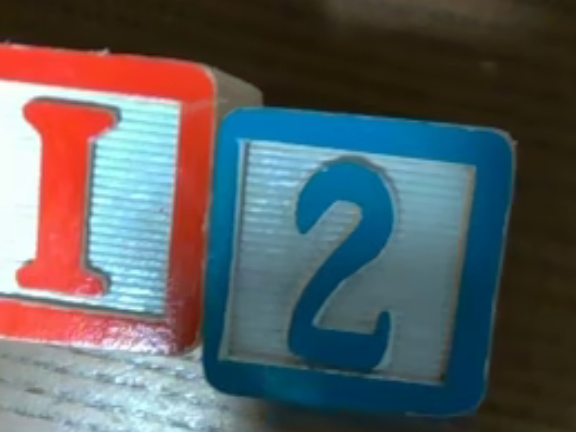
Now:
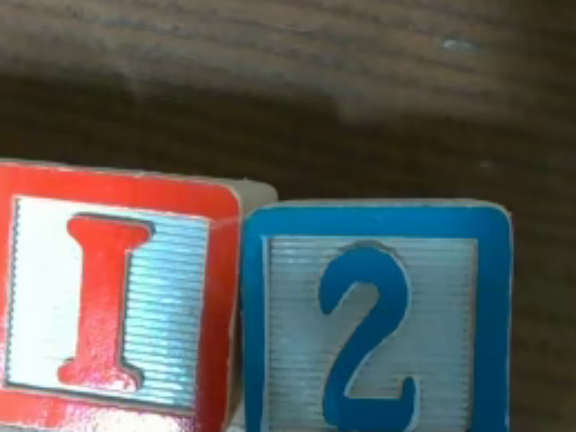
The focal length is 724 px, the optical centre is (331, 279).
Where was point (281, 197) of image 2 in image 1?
[264, 101]
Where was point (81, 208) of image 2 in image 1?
[38, 91]
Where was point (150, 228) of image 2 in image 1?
[115, 114]
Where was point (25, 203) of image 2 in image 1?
out of view
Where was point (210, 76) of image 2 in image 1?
out of view
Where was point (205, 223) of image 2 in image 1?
[177, 109]
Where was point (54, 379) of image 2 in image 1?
[13, 283]
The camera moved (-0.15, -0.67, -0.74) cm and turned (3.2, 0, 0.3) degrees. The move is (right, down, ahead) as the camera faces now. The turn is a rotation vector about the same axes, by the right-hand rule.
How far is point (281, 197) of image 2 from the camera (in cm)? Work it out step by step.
Match in image 1: (264, 101)
Lens distortion: small
Without the rotation = (264, 101) rotated by (-3.2, 0, -0.3) degrees = (264, 144)
Parallax in y = 144 - 197 = -53 px
Pixels from centre = 144 - 279 = -135 px
Depth = (focal length × move down - pixels from centre × move ahead) / parallax = (724 × (-0.67) - (-135) × (-0.74)) / (-53) = (-485.08 - 99.9) / (-53) = -584.98 / (-53) = 11.0 cm
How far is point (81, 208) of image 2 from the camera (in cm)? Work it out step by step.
Match in image 1: (38, 91)
Lens distortion: small
Without the rotation = (38, 91) rotated by (-3.2, 0, -0.3) degrees = (41, 135)
Parallax in y = 135 - 208 = -73 px
Pixels from centre = 135 - 279 = -144 px
Depth = (focal length × move down - pixels from centre × move ahead) / parallax = (724 × (-0.67) - (-144) × (-0.74)) / (-73) = (-485.08 - 106.56) / (-73) = -591.64 / (-73) = 8.1 cm
